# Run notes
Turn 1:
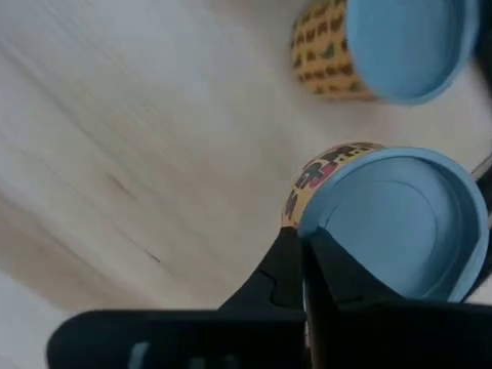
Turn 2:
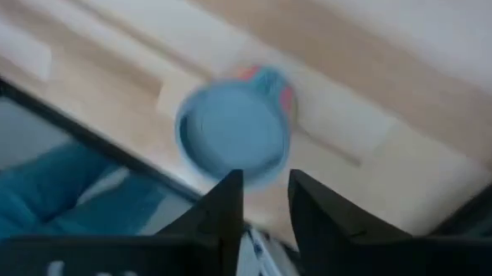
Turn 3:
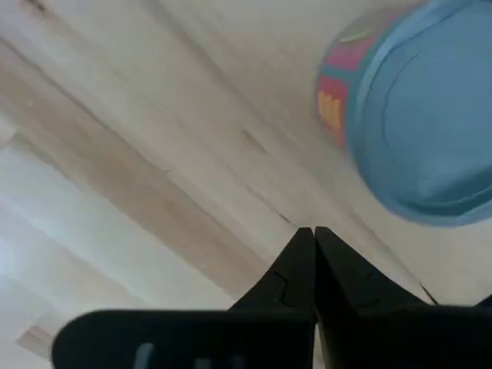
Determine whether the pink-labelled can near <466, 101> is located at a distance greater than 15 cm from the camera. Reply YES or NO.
NO.
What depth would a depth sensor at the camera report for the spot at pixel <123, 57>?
17.9 cm.
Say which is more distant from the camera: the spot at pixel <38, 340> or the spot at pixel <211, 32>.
The spot at pixel <38, 340>.
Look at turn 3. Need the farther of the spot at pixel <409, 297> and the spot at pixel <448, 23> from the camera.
The spot at pixel <448, 23>.
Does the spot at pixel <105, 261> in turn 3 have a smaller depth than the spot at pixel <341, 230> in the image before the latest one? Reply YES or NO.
NO.
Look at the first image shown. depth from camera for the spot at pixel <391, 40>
14.4 cm.
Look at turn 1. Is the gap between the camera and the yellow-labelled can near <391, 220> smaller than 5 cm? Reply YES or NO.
NO.
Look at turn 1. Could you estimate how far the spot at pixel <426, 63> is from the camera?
15.0 cm.
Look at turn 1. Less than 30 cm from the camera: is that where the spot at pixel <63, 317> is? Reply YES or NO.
YES.
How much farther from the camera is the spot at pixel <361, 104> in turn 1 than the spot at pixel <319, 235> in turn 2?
17.9 cm.
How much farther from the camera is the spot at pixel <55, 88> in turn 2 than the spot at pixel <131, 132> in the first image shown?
4.0 cm.
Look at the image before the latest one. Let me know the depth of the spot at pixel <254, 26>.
18.2 cm.
